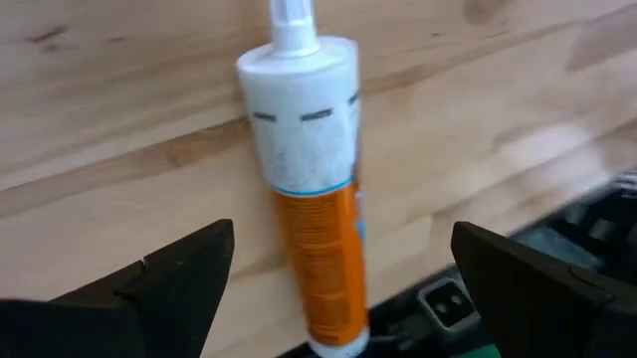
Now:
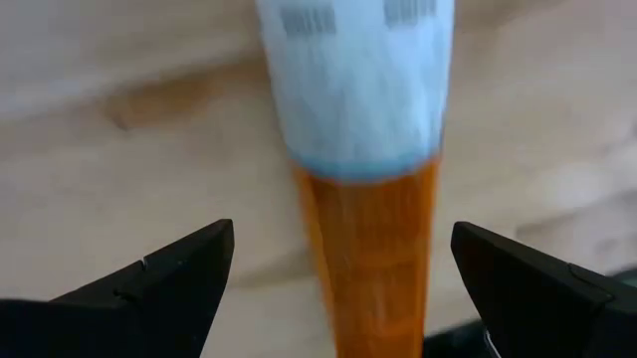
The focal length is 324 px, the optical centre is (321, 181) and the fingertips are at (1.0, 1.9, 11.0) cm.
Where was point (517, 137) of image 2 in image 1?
[429, 152]
